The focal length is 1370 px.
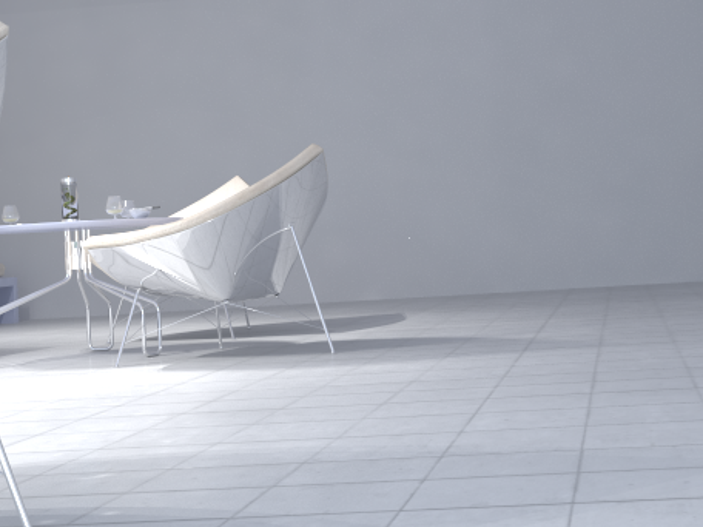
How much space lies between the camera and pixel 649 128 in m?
8.90

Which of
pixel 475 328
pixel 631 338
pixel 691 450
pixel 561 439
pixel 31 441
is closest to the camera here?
pixel 691 450

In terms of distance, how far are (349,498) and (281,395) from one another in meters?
1.56

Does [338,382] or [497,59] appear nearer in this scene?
[338,382]

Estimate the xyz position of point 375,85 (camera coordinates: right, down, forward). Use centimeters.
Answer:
(16, -121, 926)

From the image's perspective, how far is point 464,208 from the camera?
916cm

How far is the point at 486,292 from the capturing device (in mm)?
9148

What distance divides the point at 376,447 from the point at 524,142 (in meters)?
6.63

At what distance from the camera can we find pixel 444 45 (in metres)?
9.16

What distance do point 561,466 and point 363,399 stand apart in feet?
3.98

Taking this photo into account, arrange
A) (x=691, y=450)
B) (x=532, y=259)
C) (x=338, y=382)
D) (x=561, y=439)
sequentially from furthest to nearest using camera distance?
(x=532, y=259)
(x=338, y=382)
(x=561, y=439)
(x=691, y=450)

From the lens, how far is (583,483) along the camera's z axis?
2.11 meters

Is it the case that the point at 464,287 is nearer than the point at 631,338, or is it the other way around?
the point at 631,338

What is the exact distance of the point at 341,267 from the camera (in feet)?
30.6

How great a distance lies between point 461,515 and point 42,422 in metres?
1.76

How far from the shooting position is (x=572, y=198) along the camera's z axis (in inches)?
355

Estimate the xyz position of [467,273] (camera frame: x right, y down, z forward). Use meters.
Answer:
(0.78, 0.07, 9.17)

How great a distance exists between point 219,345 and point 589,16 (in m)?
4.45

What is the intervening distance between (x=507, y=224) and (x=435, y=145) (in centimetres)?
72

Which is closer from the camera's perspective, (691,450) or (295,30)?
(691,450)

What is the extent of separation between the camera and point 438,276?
9208 mm

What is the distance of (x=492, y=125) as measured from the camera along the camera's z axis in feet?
29.9

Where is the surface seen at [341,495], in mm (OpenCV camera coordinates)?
(-13, 360, 2169)
